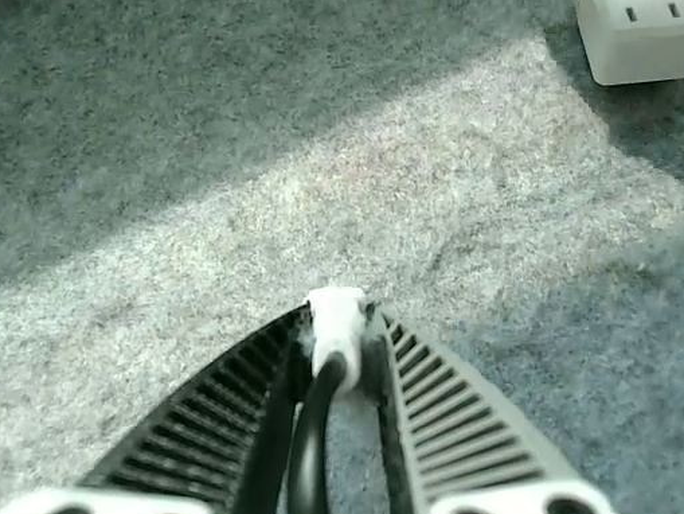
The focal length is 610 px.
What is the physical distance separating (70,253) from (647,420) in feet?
0.596

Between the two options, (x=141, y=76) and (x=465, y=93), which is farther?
(x=141, y=76)

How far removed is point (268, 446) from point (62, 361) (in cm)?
11.7

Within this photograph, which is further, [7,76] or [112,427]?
[7,76]

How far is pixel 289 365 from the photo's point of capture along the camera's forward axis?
11.8cm

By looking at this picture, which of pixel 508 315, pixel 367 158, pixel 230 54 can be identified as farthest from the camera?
pixel 230 54

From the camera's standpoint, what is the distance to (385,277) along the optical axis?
184 mm

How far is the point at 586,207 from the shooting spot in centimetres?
18.1

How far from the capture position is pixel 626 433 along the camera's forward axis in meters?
0.157

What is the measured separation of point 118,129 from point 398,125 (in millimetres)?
103

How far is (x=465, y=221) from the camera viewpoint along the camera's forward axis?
186mm

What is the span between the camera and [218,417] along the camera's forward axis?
0.321 ft

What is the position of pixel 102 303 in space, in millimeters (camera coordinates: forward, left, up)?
(197, 77, -15)

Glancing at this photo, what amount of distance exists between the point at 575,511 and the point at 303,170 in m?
0.146

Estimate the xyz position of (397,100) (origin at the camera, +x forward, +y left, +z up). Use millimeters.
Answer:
(208, -19, 54)

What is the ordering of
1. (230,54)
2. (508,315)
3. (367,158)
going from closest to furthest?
(508,315) → (367,158) → (230,54)

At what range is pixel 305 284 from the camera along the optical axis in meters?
0.187

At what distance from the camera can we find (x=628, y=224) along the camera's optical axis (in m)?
0.177

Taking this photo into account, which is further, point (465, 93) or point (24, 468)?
point (465, 93)

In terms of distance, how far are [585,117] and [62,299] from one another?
179 millimetres

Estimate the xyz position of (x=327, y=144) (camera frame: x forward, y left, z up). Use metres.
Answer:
(0.206, 0.005, 0.038)

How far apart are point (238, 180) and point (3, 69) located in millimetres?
120

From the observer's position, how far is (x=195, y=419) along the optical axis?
9.6cm
